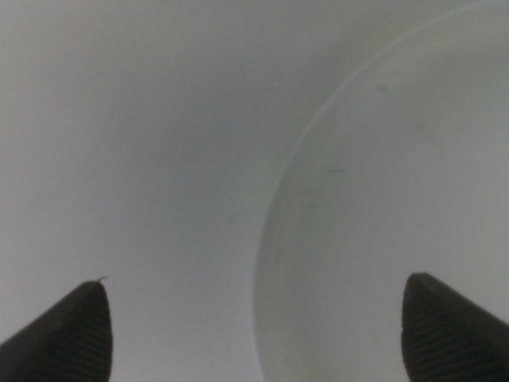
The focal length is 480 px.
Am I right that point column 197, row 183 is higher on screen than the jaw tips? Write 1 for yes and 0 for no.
1

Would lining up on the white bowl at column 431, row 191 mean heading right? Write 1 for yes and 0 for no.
1

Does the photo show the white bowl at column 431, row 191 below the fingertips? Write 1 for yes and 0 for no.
0

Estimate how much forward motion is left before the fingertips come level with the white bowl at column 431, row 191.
Approx. 2.2 inches

